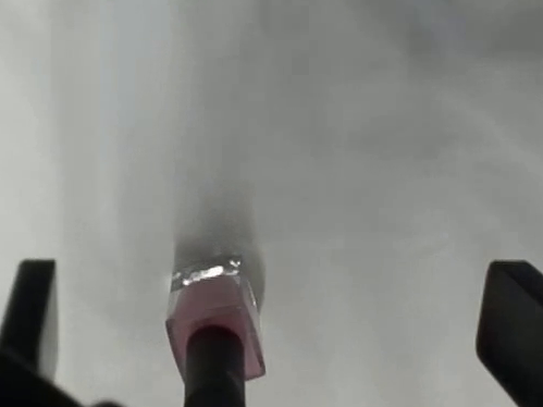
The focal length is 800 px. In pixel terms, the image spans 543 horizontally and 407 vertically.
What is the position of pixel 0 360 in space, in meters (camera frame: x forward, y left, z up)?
(0.112, 0.039, -0.023)

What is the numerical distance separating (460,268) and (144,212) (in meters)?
0.11

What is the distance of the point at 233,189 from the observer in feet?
0.94

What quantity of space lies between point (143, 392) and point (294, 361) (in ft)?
0.19

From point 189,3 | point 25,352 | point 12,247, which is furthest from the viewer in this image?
point 12,247

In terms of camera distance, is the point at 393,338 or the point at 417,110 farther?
the point at 393,338

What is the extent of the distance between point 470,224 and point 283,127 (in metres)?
0.07

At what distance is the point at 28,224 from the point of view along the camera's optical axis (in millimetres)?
285

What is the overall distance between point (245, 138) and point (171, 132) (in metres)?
0.03

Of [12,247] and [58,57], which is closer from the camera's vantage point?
[58,57]

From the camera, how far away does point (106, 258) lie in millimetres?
291

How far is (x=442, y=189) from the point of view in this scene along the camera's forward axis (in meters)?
0.29

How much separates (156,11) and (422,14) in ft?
0.28

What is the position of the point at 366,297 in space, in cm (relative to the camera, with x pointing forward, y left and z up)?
(30.2, -3.3, -3.4)

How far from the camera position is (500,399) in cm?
31.6

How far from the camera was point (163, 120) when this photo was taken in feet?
0.91

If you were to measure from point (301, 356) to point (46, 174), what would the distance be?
4.60 inches

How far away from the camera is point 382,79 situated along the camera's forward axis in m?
0.28

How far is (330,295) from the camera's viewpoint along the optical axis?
30.1 cm

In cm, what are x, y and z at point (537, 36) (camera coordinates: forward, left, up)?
(27.6, -8.4, 5.4)

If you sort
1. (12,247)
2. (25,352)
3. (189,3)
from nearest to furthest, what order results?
(25,352), (189,3), (12,247)

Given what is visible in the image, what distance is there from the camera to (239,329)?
0.813 feet

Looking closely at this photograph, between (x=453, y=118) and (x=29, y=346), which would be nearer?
(x=29, y=346)
